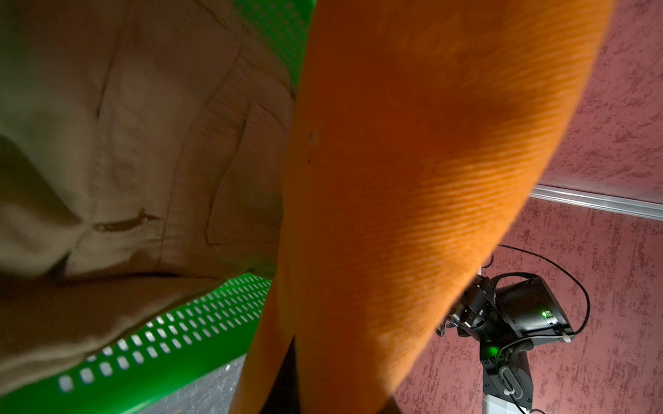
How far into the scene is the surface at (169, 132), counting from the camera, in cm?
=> Depth: 15.9 cm.
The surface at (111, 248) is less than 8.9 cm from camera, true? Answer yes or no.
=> no
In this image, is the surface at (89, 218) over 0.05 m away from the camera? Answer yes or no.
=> yes
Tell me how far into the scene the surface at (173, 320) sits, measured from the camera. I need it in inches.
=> 6.5 in.
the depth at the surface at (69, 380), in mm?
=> Around 107 mm.
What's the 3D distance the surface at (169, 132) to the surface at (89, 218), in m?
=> Roughly 0.067 m.
